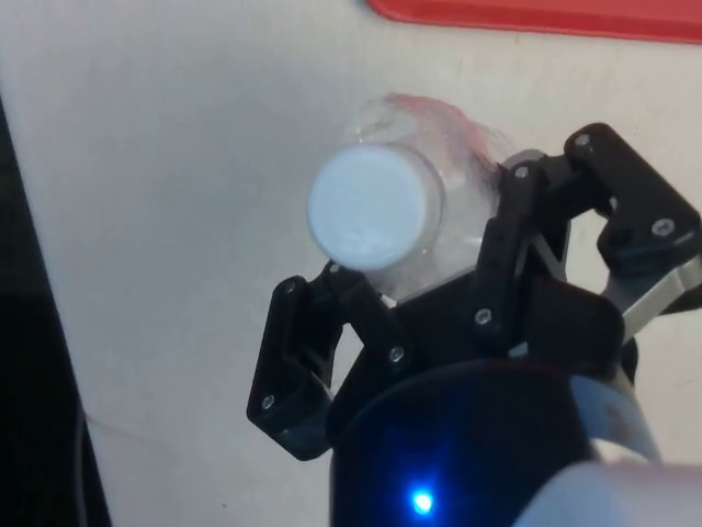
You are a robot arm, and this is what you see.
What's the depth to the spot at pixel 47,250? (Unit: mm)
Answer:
506 mm
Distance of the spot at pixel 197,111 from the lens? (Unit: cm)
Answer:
44.0 cm
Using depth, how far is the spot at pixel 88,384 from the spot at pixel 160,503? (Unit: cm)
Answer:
17.3 cm
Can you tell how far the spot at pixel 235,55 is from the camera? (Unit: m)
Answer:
0.418 m
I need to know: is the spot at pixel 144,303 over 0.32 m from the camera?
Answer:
yes
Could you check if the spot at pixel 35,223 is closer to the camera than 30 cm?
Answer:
no
